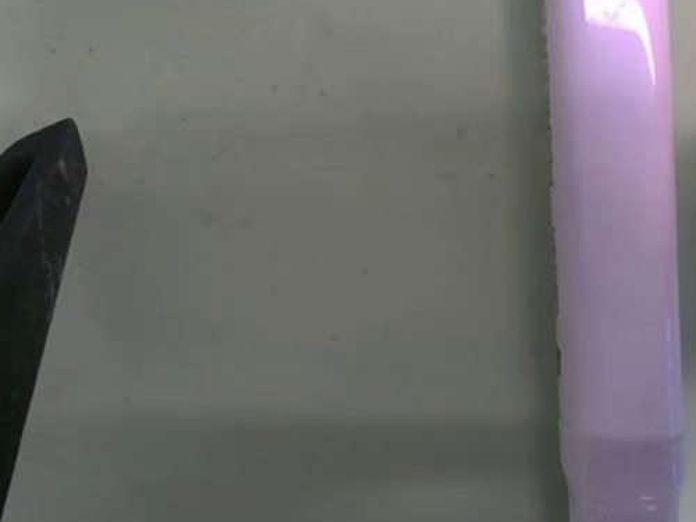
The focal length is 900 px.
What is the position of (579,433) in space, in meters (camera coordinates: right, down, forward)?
(0.031, 0.023, 0.123)

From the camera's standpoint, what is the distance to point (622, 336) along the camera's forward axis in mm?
118

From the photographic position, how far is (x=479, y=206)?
5.15 inches

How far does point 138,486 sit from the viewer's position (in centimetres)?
13.9

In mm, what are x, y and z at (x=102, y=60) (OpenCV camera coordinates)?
(-36, -30, 130)

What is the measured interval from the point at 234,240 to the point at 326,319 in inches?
0.70

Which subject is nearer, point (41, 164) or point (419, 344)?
point (41, 164)

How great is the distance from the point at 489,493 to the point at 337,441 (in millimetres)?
24

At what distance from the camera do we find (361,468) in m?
0.137

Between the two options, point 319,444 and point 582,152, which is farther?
point 319,444

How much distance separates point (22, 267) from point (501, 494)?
0.077 m

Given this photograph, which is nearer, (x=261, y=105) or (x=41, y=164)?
(x=41, y=164)

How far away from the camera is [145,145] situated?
13.2 cm

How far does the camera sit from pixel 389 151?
0.428 feet

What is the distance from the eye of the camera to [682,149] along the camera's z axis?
0.422 feet

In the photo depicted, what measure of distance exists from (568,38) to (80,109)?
0.071 metres

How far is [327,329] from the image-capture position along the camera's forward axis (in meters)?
0.134

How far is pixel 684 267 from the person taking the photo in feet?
0.429

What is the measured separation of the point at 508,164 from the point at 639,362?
33 millimetres

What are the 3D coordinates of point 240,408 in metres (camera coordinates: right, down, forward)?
(-0.016, 0.022, 0.136)

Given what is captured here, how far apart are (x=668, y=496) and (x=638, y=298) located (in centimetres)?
2.7
